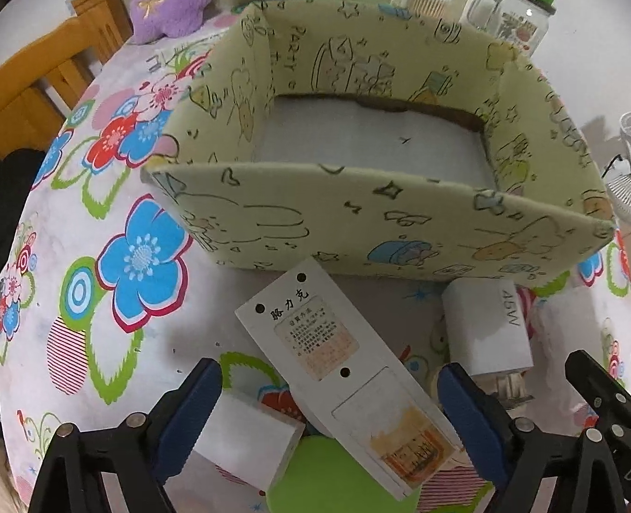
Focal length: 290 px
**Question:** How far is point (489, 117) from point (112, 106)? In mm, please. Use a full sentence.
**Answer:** As the crow flies, point (489, 117) to point (112, 106) is 383 millimetres.

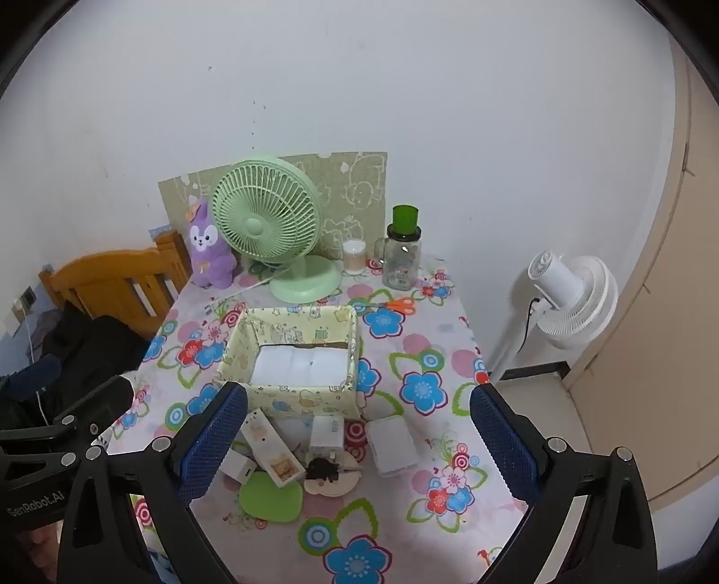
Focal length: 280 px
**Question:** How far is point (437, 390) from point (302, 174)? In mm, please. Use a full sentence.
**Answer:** As the crow flies, point (437, 390) to point (302, 174) is 423 millimetres.

